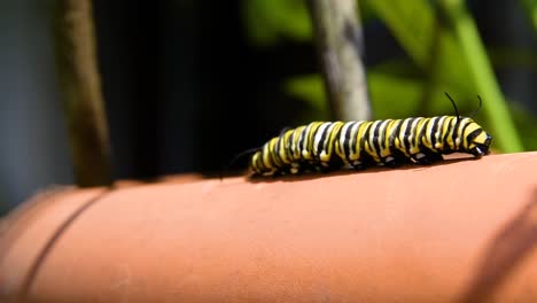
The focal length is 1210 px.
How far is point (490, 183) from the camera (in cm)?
16.7
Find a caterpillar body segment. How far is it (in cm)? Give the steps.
Location: (370, 144)
Opposite edges: (250, 157), (489, 134)
Size in pixels = √((489 - 250)² + (157 - 134)²) = 240 px
True size ≈ 4.0 cm
Depth = focal length × true size / size in pixels = 1210 × 4.0 / 240 = 20.2 cm
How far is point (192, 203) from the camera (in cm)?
20.5
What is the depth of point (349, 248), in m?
0.172
